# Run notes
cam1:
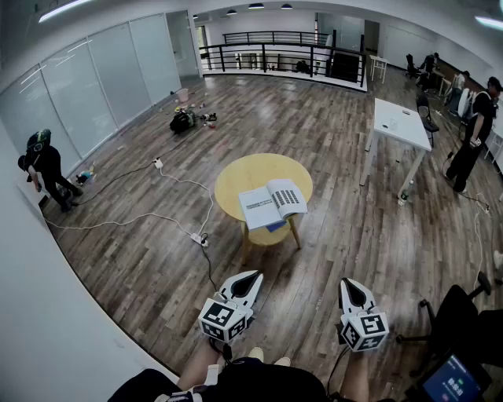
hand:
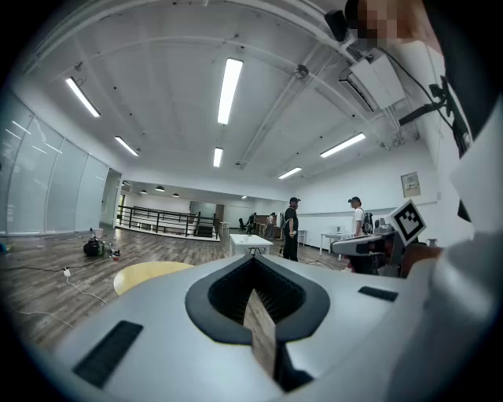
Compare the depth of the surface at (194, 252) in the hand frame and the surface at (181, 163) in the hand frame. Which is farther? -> surface at (181, 163) in the hand frame
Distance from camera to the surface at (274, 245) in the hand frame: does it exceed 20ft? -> no
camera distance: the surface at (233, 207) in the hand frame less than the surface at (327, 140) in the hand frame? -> no
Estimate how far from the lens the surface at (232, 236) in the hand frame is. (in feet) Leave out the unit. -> 7.7
